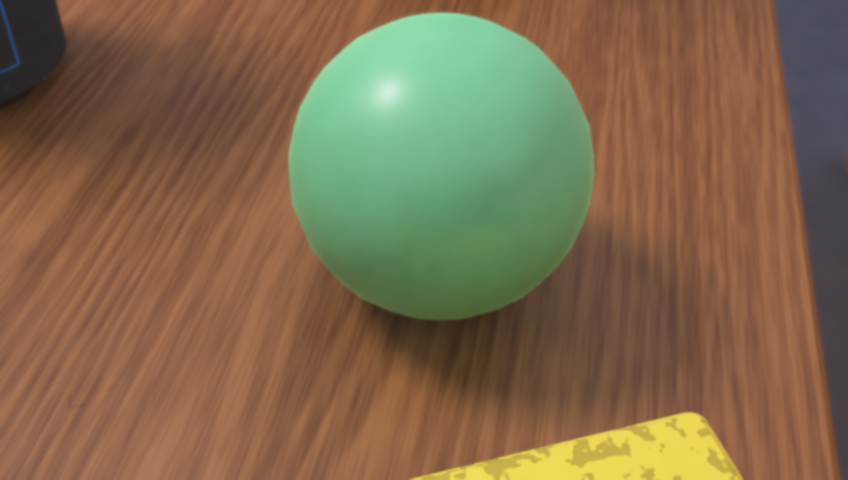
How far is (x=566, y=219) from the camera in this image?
20.4 centimetres

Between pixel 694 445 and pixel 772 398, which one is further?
pixel 772 398

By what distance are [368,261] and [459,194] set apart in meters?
0.02

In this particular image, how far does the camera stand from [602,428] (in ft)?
0.69

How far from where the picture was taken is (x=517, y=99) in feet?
0.64

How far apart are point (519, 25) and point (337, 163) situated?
0.16 meters

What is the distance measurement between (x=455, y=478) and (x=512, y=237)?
49 millimetres

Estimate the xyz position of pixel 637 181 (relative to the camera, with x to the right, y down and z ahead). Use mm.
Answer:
(58, -16, 273)

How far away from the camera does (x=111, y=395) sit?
21.6cm

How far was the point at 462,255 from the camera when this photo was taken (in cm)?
19.5

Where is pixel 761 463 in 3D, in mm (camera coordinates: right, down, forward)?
(69, 46, 205)

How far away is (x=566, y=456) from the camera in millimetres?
177

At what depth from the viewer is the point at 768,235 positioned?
0.26m

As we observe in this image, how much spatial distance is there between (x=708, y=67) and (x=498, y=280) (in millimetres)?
150

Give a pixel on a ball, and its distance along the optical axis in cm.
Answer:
[441,166], 18.9 cm

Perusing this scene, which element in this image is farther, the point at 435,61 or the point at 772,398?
the point at 772,398

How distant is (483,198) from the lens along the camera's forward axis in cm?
19.1
